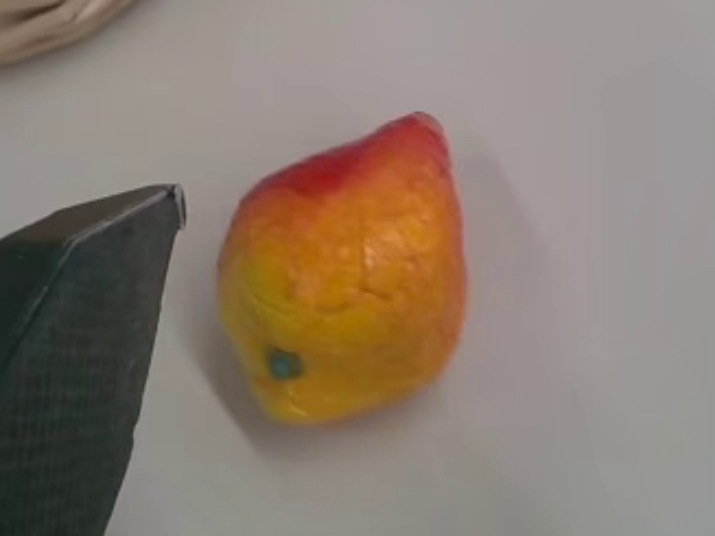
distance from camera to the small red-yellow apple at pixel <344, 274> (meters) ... 0.152
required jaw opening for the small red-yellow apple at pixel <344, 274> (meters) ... 0.047
